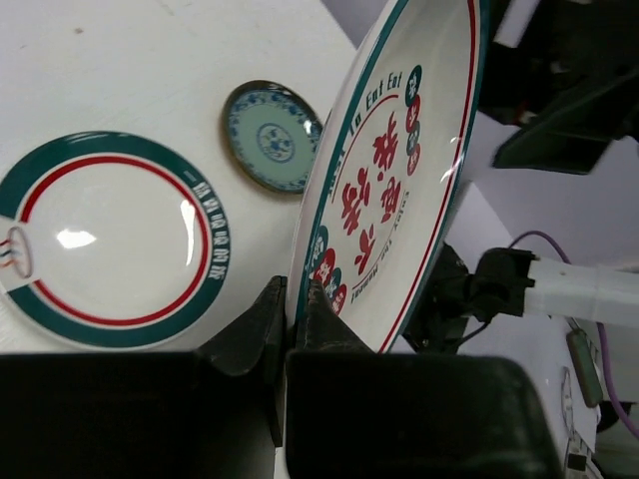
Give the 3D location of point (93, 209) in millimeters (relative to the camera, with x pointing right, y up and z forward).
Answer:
(-192, 30, 341)

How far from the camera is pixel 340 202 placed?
15.4 cm

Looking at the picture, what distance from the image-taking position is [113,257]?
0.341 meters

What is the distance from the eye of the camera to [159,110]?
0.412m

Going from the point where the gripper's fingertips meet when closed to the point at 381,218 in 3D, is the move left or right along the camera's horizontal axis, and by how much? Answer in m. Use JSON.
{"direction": "right", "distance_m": 0.042}

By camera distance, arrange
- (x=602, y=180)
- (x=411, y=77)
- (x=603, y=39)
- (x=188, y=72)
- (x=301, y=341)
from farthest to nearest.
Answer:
1. (x=602, y=180)
2. (x=188, y=72)
3. (x=603, y=39)
4. (x=411, y=77)
5. (x=301, y=341)

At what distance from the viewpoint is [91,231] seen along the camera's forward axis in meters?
0.336

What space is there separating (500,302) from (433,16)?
0.429m

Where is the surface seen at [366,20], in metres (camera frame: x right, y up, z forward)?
(0.093, 0.379, 0.661)

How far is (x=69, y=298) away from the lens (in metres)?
0.313

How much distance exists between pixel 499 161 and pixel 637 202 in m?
0.625

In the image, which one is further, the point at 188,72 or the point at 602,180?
the point at 602,180

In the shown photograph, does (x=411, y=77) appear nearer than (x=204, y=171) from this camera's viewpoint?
Yes

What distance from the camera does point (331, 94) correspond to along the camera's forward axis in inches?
23.13

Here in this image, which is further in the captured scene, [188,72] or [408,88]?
[188,72]

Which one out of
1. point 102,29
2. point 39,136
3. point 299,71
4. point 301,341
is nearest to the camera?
point 301,341

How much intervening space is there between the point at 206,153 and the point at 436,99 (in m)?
0.295

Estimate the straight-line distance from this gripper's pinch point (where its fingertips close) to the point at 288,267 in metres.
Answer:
0.315

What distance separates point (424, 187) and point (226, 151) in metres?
0.278

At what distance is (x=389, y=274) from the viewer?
0.240m

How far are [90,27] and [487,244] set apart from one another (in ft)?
2.320

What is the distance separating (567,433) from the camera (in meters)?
0.772

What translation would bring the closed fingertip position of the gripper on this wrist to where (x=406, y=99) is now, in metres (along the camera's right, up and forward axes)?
(0.049, 0.083, 0.030)

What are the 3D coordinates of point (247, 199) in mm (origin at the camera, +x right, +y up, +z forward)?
(-75, 51, 453)

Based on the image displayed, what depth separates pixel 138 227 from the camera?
0.361 meters

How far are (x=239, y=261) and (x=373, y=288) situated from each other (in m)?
0.231

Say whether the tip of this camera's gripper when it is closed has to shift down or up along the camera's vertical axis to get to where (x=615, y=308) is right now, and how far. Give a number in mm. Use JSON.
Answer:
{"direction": "down", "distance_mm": 58}
